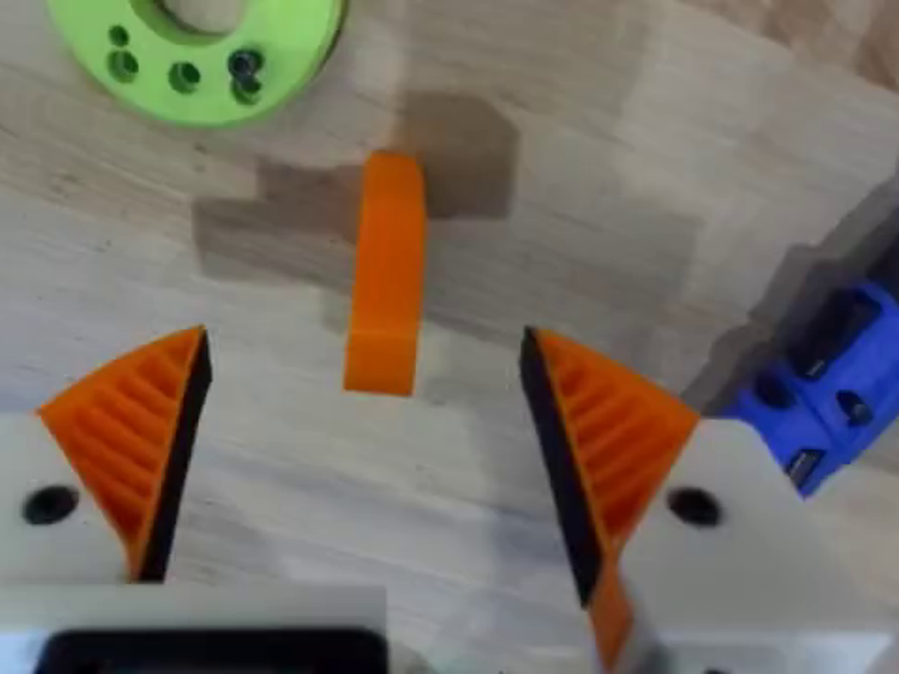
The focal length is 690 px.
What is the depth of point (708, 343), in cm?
28.0
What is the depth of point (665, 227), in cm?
25.3
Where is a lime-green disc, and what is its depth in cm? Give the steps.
Position in the image: (162, 64)
Edges: (83, 63), (321, 63)
Size in the image = 321 − 83 = 238 px
True size ≈ 7.3 cm
Distance = focal length × true size / size in the image = 690 × 7.3 / 238 = 21.2 cm
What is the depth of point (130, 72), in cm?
21.5
